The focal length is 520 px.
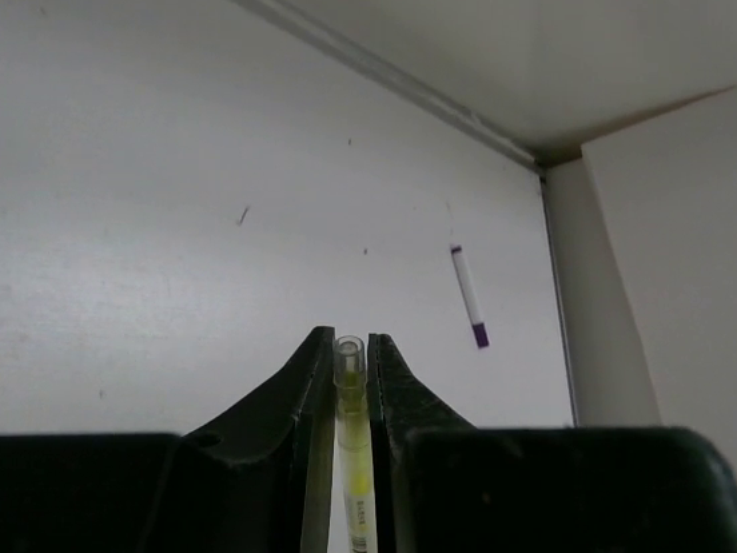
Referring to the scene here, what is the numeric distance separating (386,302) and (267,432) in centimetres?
43.8

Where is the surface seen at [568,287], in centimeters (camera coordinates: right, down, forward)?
(31.9, 1.8, 83.0)

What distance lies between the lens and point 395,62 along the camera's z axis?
61.4 centimetres

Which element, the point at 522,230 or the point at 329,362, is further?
the point at 522,230

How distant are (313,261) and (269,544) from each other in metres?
0.40

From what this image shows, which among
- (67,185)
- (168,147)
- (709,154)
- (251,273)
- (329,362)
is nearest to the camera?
(329,362)

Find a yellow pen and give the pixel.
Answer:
(353, 484)

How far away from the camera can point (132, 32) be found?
381 mm

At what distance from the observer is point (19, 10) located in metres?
0.33

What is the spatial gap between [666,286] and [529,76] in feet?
1.15

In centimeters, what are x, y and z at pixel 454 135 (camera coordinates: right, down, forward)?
(11.1, -18.2, 67.7)

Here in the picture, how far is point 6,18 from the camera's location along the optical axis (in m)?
0.32

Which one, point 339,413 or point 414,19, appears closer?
point 339,413

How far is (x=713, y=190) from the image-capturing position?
2.327 feet

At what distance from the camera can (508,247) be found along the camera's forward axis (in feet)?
2.35

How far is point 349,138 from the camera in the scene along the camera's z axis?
0.53 metres

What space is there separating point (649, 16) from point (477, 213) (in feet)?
0.92

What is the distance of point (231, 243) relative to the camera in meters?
0.40
